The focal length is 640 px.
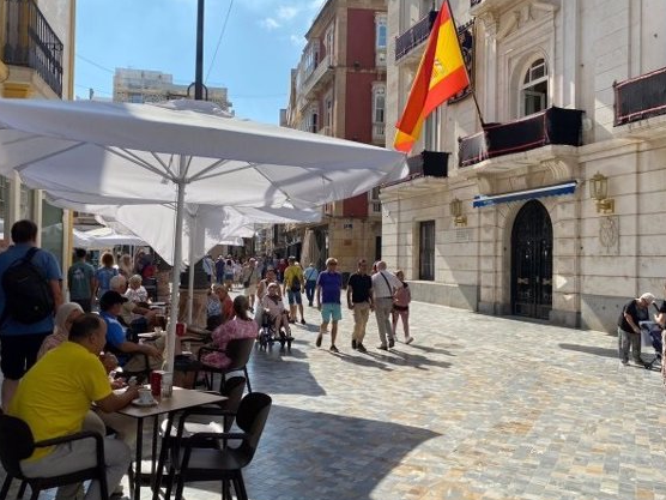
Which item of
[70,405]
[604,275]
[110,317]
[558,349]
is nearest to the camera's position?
[70,405]

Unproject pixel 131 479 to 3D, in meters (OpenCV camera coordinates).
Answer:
(-1.43, 1.62, 4.49)

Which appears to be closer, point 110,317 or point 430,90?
point 110,317

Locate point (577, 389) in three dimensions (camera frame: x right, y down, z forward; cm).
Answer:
(320, 182, 836)

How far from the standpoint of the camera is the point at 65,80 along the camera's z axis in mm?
13265

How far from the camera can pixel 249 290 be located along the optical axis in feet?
68.9

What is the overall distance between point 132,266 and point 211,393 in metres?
20.1

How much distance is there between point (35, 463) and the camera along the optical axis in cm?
332

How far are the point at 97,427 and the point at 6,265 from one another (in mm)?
2154

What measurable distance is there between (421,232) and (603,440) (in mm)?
18222

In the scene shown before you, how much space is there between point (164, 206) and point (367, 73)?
29793mm

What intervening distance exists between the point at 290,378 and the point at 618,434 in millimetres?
4280

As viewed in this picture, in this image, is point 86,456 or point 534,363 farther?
point 534,363

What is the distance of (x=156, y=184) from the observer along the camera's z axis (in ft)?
20.1

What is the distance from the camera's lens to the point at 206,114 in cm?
454

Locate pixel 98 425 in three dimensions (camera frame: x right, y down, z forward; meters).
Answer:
(-1.42, 1.06, 3.84)

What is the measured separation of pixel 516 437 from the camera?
19.9ft

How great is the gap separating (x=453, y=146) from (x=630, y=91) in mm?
8660

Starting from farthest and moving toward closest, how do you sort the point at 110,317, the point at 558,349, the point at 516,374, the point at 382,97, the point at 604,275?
the point at 382,97
the point at 604,275
the point at 558,349
the point at 516,374
the point at 110,317

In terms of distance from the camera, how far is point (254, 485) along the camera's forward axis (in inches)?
183

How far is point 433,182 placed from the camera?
21446 millimetres

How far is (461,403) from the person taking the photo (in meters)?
7.44

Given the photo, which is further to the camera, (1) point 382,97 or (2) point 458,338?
(1) point 382,97
